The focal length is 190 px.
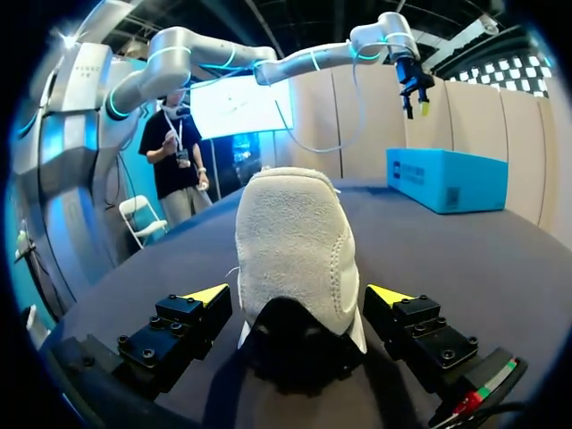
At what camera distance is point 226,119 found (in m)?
1.58

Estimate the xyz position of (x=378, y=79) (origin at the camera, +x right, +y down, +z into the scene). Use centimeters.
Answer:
(79.5, -140.0, 136.9)

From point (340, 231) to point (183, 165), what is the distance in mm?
1251

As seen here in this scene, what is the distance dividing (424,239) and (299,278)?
0.860 feet

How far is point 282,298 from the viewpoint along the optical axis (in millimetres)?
73

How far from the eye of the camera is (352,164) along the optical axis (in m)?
1.78

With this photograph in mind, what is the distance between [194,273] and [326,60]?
2.317ft

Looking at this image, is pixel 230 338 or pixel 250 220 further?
pixel 230 338

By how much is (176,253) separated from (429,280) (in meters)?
0.38

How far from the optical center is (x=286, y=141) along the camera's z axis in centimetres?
193.0

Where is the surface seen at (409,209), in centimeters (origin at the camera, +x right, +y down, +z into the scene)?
(25.5, -2.4, 38.0)

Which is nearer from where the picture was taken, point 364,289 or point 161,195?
point 364,289

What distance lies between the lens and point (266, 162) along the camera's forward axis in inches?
80.94

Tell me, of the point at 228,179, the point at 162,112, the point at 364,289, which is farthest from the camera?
the point at 228,179

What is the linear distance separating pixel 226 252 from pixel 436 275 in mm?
291

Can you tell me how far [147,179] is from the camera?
1.74m

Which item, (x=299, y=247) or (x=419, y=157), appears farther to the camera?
(x=419, y=157)

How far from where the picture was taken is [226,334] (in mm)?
130

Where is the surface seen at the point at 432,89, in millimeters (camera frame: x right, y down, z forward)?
(1460, -1429, 1290)

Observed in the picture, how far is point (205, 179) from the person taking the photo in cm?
120.9

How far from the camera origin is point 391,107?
1.43m

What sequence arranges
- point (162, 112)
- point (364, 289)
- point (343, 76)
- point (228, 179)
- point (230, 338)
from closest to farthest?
point (230, 338) → point (364, 289) → point (162, 112) → point (343, 76) → point (228, 179)

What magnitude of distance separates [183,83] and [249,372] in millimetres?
588
